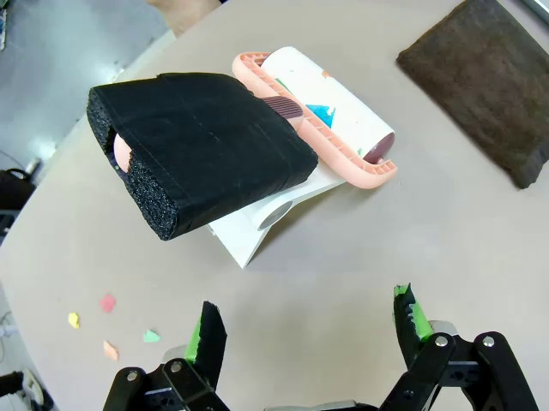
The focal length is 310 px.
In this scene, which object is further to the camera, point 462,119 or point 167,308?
point 167,308

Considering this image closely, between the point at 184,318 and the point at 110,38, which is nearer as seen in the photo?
the point at 184,318

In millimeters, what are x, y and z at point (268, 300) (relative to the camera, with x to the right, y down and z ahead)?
(-9, 63, 241)

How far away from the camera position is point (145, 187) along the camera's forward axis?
0.327 feet

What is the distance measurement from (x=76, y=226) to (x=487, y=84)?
1.409 ft

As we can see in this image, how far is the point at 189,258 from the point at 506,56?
361mm

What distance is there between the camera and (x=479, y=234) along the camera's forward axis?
0.22 m

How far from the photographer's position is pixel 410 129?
0.24 m

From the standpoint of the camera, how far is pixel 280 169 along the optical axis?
0.429 ft

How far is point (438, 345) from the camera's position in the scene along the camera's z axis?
0.09 metres

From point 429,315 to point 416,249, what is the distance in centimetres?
5.4

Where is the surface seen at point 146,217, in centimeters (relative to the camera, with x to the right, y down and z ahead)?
(-4.8, -0.1, 10.4)

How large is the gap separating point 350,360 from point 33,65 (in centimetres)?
149.6

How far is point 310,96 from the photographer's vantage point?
0.18 metres

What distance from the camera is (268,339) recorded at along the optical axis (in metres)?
0.24

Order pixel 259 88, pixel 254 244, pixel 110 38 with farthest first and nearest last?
pixel 110 38 > pixel 254 244 > pixel 259 88

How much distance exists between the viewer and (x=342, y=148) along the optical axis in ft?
0.56

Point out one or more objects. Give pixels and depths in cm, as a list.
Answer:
- lint roller (330, 120): 18.2 cm
- black foam handle (202, 145): 11.5 cm
